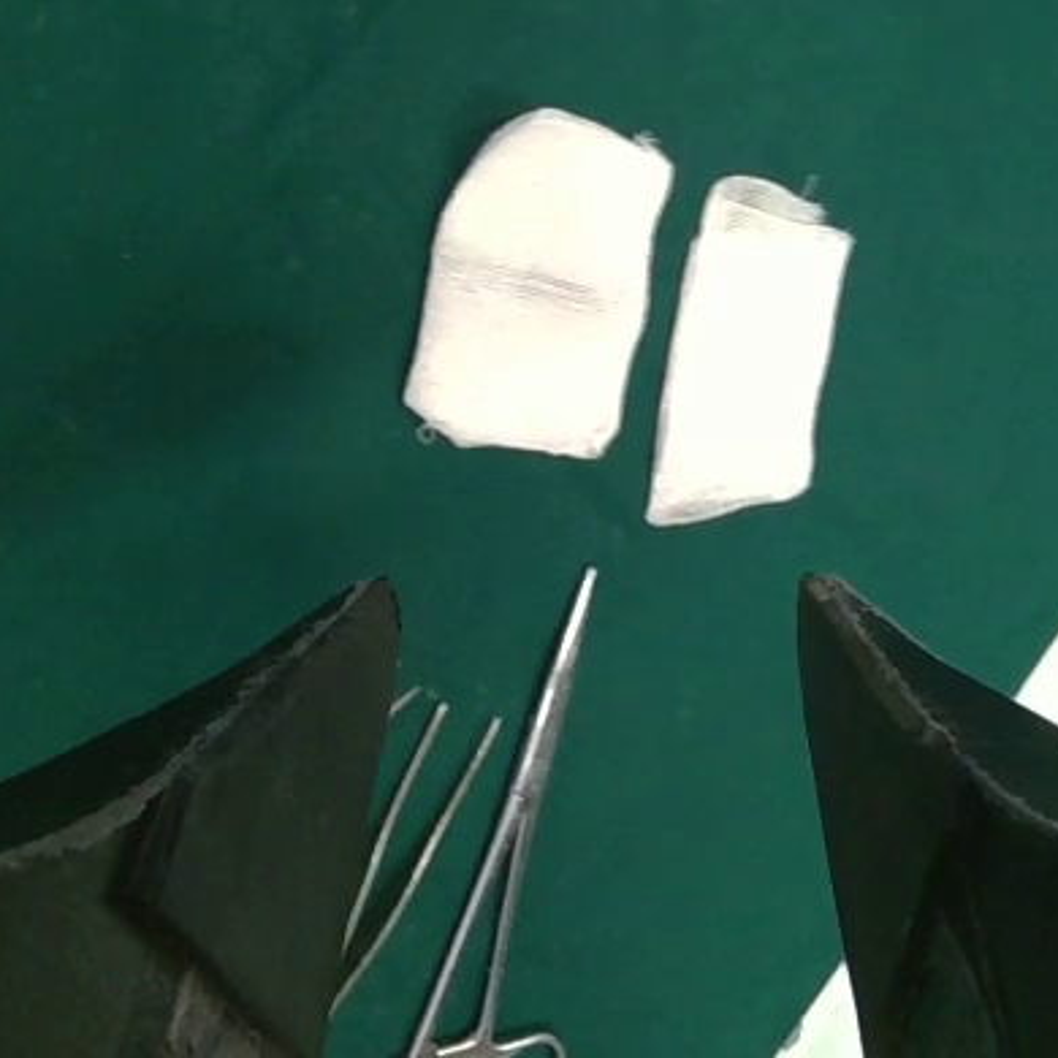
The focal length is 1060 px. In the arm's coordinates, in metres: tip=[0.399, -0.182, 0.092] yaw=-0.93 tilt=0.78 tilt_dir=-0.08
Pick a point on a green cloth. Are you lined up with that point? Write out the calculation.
Green cloth: pixel (155, 39)
Spot straight below the gripper: (406, 450)
Gap right in the image ≈ -0.038 m
Gap up in the image ≈ 0.074 m
Image right, in the arm's axes = (cos(yaw), sin(yaw)) = (cos(-0.93), sin(-0.93)) = (0.598, -0.802)
Image up, in the arm's axes = (-sin(yaw), cos(yaw)) = (0.802, 0.598)
Move = gap right · image right + gap up · image up = -0.038 · (0.598, -0.802) + 0.074 · (0.802, 0.598) = (0.037, 0.075) m
Target = tip + move = (0.399, -0.182) + (0.037, 0.075) = (0.436, -0.107) m
Length of the move = √(0.037² + 0.075²) = 0.084 m
Lined up (within 0.02 m)? 0.084 ≥ 0.02, so no
